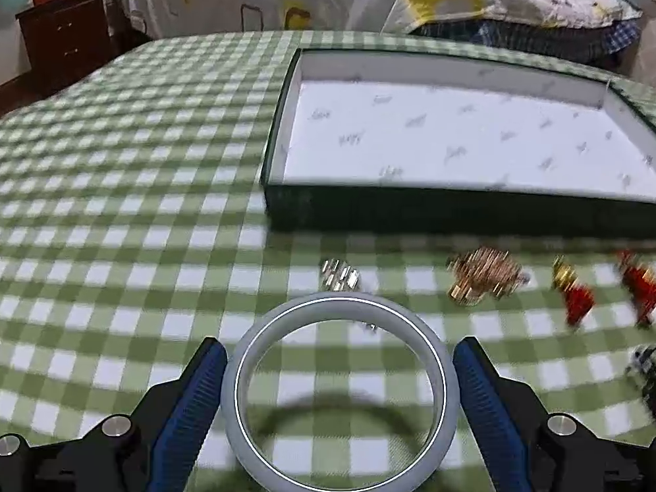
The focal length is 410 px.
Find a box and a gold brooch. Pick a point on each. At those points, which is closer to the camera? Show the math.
Box: at (379, 143), depth ~ 28.7 cm
Gold brooch: at (485, 271), depth ~ 19.7 cm
Compare the depths: 19.7 < 28.7
Closer to the camera: gold brooch
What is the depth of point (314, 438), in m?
0.14
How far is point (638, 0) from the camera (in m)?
1.13
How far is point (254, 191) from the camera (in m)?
0.25
